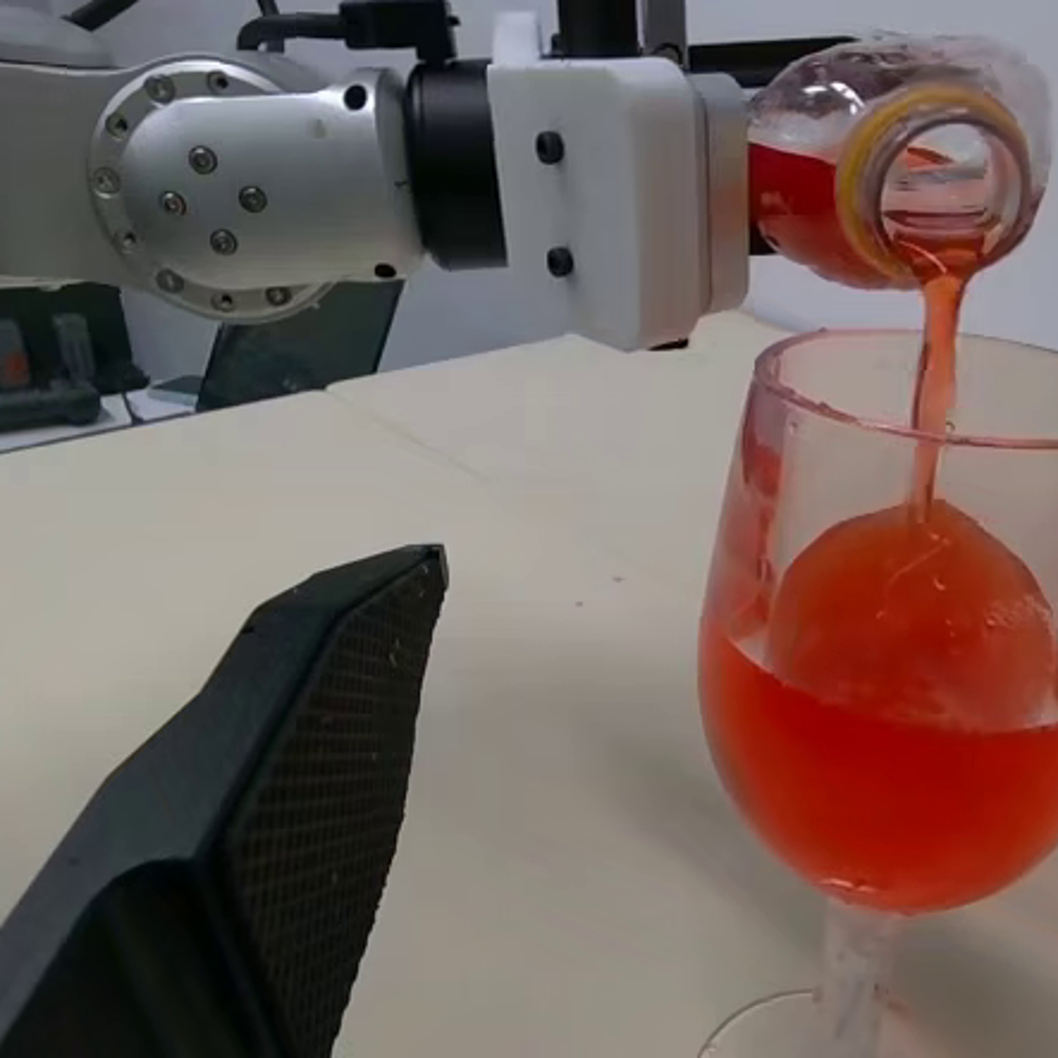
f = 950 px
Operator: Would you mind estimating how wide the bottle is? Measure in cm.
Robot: 5.2
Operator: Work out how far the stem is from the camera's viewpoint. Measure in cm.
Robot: 18.0
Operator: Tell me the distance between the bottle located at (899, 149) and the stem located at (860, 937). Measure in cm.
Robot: 14.5
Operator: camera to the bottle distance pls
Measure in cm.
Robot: 15.9
